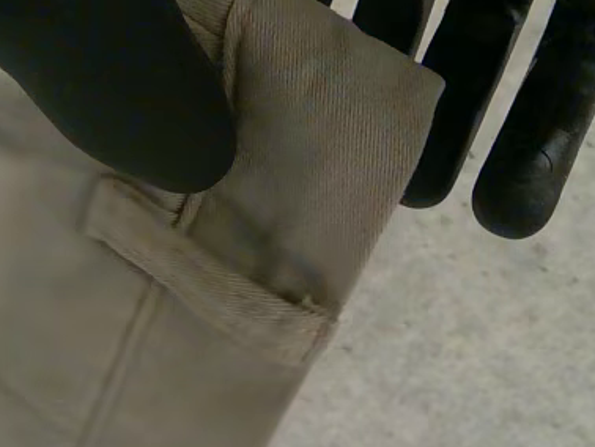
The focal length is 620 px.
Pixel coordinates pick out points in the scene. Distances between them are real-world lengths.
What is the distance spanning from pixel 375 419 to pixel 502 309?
0.19 meters

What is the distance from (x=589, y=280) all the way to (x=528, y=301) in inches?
2.54

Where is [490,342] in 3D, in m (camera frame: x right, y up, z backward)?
(0.207, -0.128, -0.659)

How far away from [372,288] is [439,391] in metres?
0.14

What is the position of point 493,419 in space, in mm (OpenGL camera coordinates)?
(209, -208, -651)

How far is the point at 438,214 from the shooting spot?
0.69 meters

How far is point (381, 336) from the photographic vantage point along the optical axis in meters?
0.71

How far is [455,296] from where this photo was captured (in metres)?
0.68

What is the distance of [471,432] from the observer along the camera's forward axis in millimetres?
660

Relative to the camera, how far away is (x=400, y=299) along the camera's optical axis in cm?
70.4

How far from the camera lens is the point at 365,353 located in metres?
0.72

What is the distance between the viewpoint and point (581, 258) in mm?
627

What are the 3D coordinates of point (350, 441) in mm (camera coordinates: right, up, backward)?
(61, -252, -715)

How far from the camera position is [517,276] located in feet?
2.14

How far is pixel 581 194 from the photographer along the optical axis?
0.63 m
